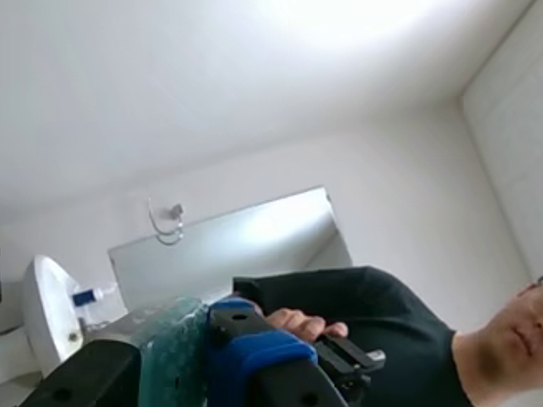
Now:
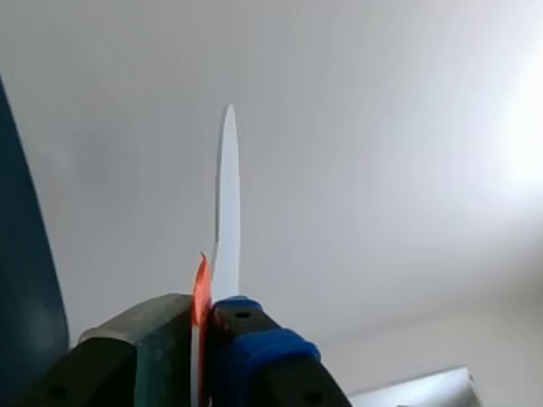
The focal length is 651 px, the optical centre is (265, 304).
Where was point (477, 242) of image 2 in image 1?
[327, 56]
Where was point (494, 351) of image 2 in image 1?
[348, 172]
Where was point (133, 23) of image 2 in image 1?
out of view
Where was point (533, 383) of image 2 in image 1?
[384, 202]
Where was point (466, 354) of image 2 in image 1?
[321, 176]
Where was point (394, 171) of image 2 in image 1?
out of view
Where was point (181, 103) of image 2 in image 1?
out of view
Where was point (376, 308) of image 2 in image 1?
[231, 130]
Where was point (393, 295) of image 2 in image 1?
[246, 115]
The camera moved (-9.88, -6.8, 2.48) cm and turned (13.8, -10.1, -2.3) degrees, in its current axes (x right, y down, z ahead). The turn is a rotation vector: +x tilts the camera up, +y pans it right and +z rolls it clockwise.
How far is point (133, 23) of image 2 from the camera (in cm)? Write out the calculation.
Match in image 1: out of view, so can't triangulate
Estimated depth ≈ 109.2 cm
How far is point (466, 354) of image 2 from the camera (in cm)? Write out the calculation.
Match in image 1: (321, 176)
Lens distortion: small
Without the rotation = (321, 176) rotated by (-13.8, 10.1, 2.3) degrees = (440, 338)
Shift in x = 440 − 466 = -26 px
Pixels from centre = 440 − 265 = 175 px
Depth = (focal length × move right − pixels from centre × move ahead) ÷ shift = (651 × (-9.88) − 175 × 2.48) ÷ (-26) = (-6431.88 − 434) ÷ (-26) = -6865.88 ÷ (-26) = 264.1 cm
